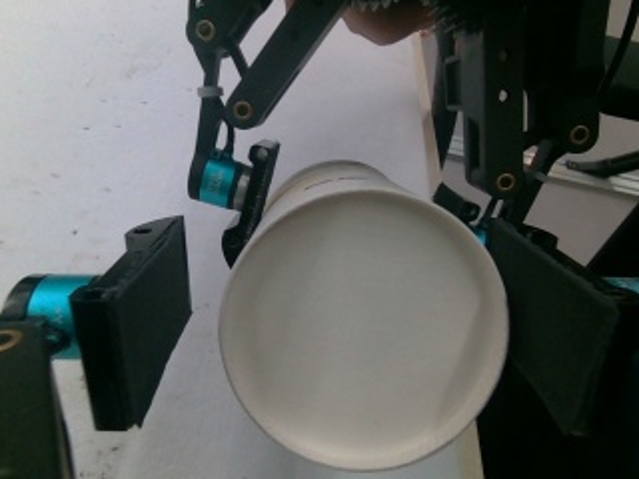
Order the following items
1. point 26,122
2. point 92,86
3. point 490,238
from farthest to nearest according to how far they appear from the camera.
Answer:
1. point 92,86
2. point 26,122
3. point 490,238

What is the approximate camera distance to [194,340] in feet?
0.657

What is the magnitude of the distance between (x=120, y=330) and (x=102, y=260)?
162mm

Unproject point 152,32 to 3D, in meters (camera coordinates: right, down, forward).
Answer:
(-0.133, -0.165, 0.337)

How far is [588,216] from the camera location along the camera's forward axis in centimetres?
111.8

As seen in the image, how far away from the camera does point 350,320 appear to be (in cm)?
8.0

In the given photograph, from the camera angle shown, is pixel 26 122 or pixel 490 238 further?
pixel 26 122

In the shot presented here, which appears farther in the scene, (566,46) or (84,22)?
(84,22)

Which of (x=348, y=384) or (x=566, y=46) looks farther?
(x=566, y=46)

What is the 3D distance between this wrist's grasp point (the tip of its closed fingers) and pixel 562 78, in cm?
8.3

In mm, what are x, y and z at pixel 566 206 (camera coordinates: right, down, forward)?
(622, -84, 1126)

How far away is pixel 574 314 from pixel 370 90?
0.942ft

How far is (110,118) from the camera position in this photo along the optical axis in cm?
27.5

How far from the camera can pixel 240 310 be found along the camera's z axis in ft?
0.258

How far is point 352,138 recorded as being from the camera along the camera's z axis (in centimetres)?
30.0

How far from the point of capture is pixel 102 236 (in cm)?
22.4

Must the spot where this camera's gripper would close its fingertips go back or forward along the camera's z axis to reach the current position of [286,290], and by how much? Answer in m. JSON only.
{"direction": "back", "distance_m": 0.035}

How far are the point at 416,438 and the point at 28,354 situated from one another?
0.068m

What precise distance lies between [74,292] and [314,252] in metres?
0.043

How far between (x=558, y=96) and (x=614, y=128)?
141.2 centimetres

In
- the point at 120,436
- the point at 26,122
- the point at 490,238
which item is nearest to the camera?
the point at 490,238

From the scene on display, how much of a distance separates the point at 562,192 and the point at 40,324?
1280 millimetres

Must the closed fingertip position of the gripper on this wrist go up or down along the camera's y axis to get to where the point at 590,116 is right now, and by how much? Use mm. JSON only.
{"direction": "up", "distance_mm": 42}

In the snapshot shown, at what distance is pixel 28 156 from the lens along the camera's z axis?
0.247 metres

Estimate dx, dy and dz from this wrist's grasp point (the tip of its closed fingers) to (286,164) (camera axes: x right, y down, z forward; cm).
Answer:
(-2.4, -5.5, 16.0)

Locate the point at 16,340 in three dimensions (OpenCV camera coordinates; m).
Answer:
(-0.046, 0.015, 0.063)

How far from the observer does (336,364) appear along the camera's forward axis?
0.267ft
